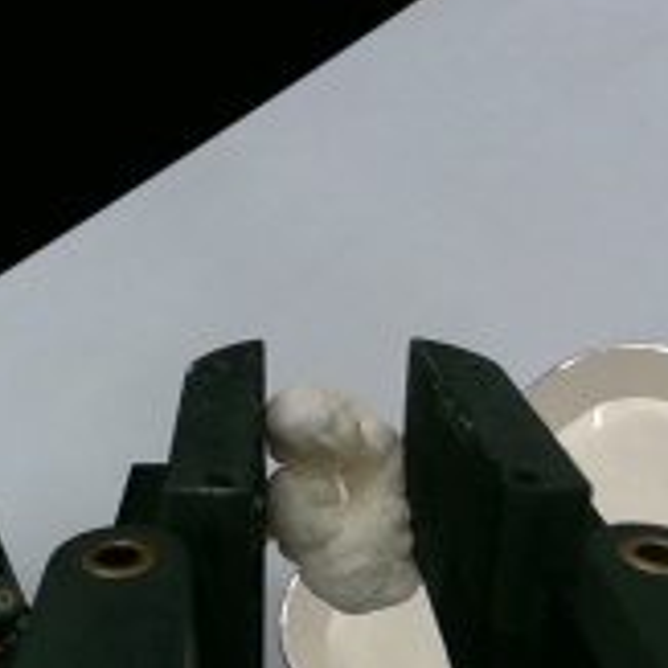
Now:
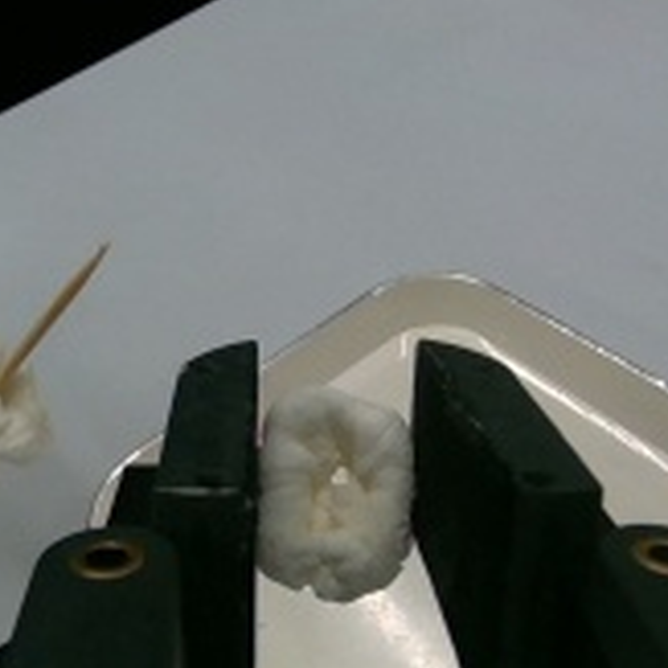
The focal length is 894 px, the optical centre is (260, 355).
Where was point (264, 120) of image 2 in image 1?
[428, 165]
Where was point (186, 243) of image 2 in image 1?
[356, 306]
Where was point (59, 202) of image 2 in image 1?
[226, 264]
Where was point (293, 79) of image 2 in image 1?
[456, 117]
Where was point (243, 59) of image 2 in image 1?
[402, 97]
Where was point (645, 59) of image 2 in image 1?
out of view
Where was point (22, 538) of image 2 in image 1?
hidden
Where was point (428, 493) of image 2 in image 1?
on the gripper
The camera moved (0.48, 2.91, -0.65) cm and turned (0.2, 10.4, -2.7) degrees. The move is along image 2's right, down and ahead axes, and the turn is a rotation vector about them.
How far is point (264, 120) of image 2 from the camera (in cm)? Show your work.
In image 1: (428, 165)
Lens distortion: small
Without the rotation = (428, 165) rotated by (-0.2, -10.4, 2.7) degrees = (272, 176)
Disparity in y = 176 - 120 = 56 px
Pixels from centre = 176 - 355 = -179 px
Depth = (focal length * move down - pixels from centre * move ahead) / disparity = (894 * 2.91 - (-179) * (-0.65)) / 56 = (2601.54 - 116.35) / 56 = 2485.19 / 56 = 44.4 cm
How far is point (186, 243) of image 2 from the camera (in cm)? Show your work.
In image 1: (356, 306)
Lens distortion: small
Without the rotation = (356, 306) rotated by (-0.2, -10.4, 2.7) degrees = (195, 310)
Disparity in y = 310 - 243 = 67 px
Pixels from centre = 310 - 355 = -45 px
Depth = (focal length * move down - pixels from centre * move ahead) / disparity = (894 * 2.91 - (-45) * (-0.65)) / 67 = (2601.54 - 29.25) / 67 = 2572.29 / 67 = 38.4 cm
